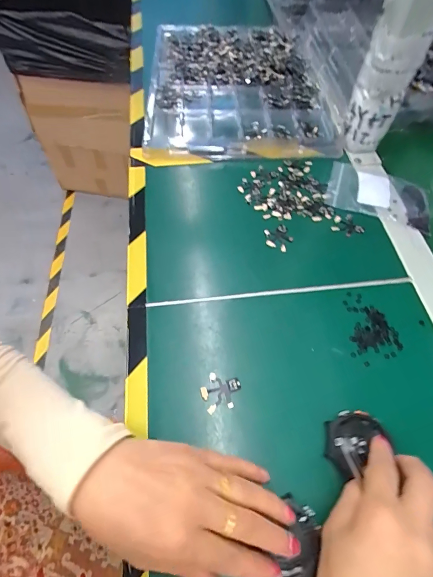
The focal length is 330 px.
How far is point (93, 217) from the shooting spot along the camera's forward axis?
1.60m

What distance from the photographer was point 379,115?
16.59 inches

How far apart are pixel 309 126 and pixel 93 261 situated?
1.10 m

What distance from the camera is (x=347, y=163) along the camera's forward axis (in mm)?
464

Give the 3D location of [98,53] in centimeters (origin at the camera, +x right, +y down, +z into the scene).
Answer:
(-40.1, -80.1, 112.8)

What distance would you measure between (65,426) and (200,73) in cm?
59.5

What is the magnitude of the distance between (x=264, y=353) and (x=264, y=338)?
0.049 feet

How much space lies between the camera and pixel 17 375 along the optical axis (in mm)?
271

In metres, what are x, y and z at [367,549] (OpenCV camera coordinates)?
(0.085, 0.147, 0.186)

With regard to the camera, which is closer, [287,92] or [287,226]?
[287,226]

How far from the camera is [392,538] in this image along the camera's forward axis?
0.18 meters

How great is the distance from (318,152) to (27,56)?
1.23 m

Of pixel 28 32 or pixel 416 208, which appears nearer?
pixel 416 208

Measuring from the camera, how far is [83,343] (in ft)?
3.78

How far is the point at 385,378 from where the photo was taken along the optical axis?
30.4cm

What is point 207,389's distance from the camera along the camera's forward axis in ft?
0.96

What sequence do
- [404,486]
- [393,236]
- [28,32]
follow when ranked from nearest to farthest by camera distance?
[404,486] → [393,236] → [28,32]

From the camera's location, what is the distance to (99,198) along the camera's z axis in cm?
157.2

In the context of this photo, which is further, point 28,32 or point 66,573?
point 28,32

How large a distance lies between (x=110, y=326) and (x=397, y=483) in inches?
42.48

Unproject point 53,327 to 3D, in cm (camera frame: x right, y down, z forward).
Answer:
(-57.9, 13.8, 117.5)

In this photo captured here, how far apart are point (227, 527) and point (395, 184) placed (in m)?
0.44

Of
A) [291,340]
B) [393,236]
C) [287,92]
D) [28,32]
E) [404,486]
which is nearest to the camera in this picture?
[404,486]
